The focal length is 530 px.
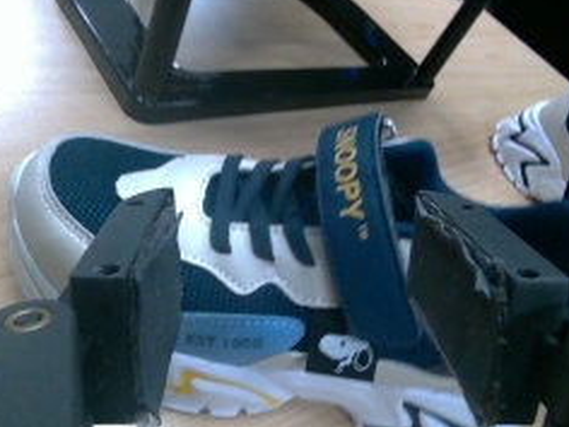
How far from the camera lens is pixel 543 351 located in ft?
0.252

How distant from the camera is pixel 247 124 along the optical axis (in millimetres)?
315

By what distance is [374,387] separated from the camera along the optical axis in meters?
0.189

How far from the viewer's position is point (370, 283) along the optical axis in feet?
0.558

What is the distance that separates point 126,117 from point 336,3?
26.3 cm

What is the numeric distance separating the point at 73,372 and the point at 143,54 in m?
0.229

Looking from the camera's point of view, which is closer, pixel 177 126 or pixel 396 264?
pixel 396 264

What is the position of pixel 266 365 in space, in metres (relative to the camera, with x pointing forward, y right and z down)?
(0.181, -0.006, 0.053)

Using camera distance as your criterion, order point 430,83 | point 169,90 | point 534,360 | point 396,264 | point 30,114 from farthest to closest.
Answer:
point 430,83 > point 169,90 > point 30,114 > point 396,264 > point 534,360

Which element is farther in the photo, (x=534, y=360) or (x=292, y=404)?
(x=292, y=404)

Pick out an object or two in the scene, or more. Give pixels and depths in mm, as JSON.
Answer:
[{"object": "shoe", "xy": [259, 276], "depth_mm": 177}]

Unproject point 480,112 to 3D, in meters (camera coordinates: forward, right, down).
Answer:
(0.468, 0.171, -0.088)

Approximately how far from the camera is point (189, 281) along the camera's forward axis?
17.2cm

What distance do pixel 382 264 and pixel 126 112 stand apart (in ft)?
0.567

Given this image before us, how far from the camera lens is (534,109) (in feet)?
1.348

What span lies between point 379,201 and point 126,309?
111mm

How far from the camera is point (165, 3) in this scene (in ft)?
0.793

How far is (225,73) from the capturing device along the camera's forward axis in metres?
0.320
